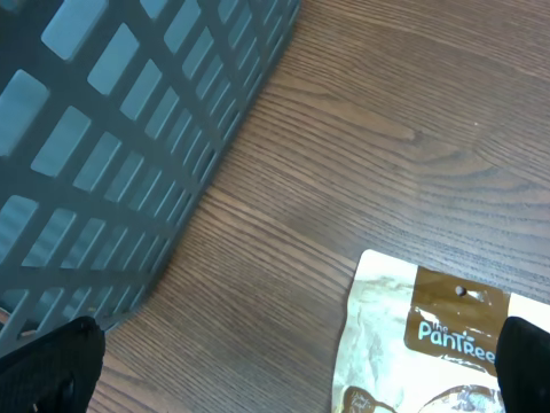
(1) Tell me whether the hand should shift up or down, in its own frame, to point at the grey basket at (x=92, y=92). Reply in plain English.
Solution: In the gripper frame, the vertical direction toward the grey basket at (x=92, y=92) is up.
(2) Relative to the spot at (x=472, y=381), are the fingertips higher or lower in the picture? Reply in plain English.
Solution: In the picture, the fingertips appear higher than the spot at (x=472, y=381).
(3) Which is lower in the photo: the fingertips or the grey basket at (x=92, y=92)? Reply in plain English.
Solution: In the photo, the fingertips appear lower than the grey basket at (x=92, y=92).
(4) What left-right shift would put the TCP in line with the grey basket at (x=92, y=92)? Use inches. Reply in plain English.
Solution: Centering the tool tip on the grey basket at (x=92, y=92) calls for a sideways translation of 3 inches to the left.
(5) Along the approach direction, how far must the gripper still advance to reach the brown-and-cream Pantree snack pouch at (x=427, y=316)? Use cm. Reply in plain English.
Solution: The axial distance from the jaws to the brown-and-cream Pantree snack pouch at (x=427, y=316) is 13 centimeters.
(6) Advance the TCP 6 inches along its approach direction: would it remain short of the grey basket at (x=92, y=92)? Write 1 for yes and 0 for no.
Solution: 0
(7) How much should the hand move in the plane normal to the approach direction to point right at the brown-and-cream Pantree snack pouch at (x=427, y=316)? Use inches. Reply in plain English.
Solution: In the end effector's frame, pointing the fingers straight at the brown-and-cream Pantree snack pouch at (x=427, y=316) calls for a shift of 4 inches to the right and 4 inches down.
